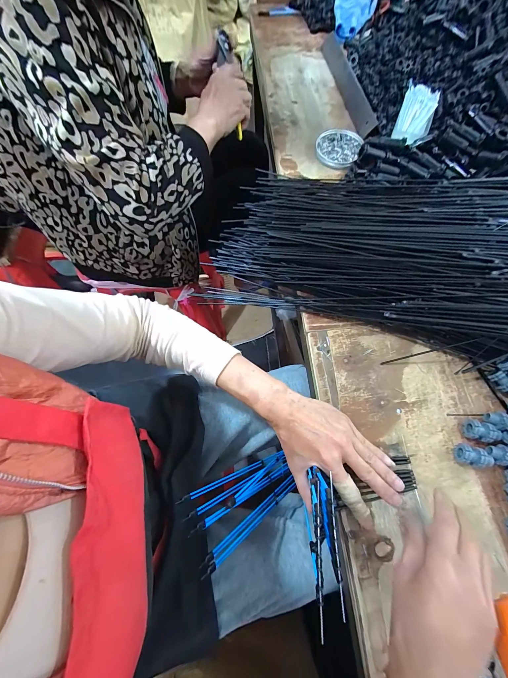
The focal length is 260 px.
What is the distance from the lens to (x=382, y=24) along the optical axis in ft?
2.198

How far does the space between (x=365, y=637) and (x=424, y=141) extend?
72.6cm

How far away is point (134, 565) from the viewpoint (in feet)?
0.709

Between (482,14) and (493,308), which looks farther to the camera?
(482,14)

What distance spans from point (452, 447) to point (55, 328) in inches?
18.53

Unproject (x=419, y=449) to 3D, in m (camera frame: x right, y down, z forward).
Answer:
(0.214, 0.147, 0.306)

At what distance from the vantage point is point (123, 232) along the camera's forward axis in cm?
60.1

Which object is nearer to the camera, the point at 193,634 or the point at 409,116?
the point at 193,634

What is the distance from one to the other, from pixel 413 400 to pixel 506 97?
0.558 m

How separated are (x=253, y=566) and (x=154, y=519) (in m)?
0.154

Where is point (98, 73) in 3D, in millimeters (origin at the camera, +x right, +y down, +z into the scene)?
(-194, -329, 389)

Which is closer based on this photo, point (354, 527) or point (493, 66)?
point (354, 527)

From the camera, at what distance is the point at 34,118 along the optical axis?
1.309 ft

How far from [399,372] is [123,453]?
0.352m

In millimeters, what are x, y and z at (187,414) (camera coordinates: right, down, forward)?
(-106, 133, 429)

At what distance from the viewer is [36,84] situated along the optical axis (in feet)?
1.216

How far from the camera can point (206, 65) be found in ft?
2.023

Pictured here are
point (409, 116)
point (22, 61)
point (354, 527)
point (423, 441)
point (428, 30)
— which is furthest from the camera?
point (428, 30)

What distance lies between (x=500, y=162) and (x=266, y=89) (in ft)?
1.594

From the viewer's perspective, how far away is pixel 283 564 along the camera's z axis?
0.322 metres

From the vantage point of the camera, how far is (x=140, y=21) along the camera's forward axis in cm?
58.5

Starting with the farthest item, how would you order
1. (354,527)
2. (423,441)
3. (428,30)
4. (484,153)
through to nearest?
(428,30)
(484,153)
(423,441)
(354,527)

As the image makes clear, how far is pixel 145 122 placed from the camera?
519 mm
